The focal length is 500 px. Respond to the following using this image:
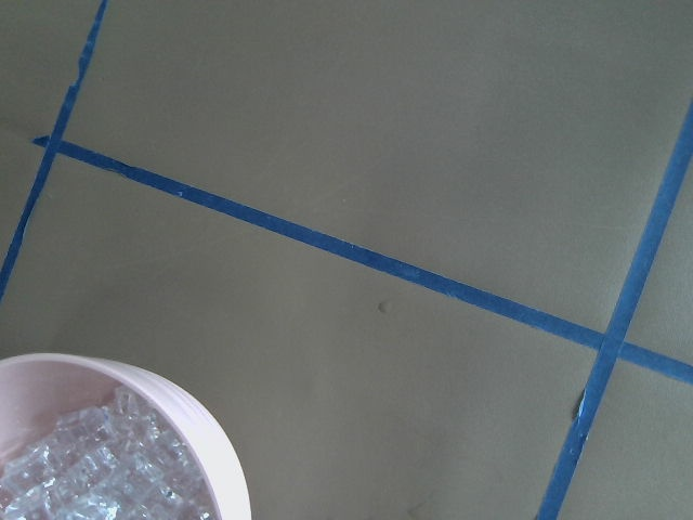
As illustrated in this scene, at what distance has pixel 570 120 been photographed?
0.982 ft

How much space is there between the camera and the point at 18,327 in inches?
14.39

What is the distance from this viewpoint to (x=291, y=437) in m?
0.319

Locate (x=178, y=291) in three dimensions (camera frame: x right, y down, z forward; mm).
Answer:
(-116, 23, 342)

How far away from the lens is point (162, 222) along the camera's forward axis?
0.348 metres

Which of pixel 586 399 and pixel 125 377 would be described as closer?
pixel 125 377

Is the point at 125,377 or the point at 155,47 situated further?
the point at 155,47

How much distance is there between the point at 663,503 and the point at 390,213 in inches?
8.84

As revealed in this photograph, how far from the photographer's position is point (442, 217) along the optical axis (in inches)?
12.22

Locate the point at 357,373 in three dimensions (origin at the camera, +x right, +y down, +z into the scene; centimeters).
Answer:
(0.6, 7.2, 31.4)

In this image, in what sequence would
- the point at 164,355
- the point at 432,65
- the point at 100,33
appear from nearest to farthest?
the point at 432,65 → the point at 164,355 → the point at 100,33

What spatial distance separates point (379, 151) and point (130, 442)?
0.759 feet

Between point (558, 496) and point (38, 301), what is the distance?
37.0 cm

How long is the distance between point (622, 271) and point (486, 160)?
0.101 metres

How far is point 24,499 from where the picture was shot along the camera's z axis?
28.8cm

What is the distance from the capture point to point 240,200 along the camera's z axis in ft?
1.108

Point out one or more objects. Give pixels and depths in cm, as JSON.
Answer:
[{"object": "ice", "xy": [76, 468], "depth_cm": 28.8}]

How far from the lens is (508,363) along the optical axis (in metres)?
0.297
